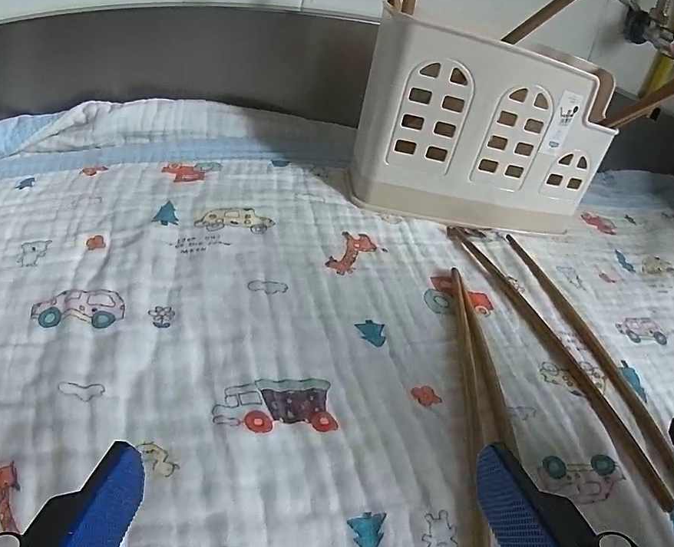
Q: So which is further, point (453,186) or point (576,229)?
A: point (576,229)
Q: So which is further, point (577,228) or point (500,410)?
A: point (577,228)
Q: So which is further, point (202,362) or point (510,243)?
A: point (510,243)
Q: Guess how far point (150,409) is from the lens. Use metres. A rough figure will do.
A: 0.18
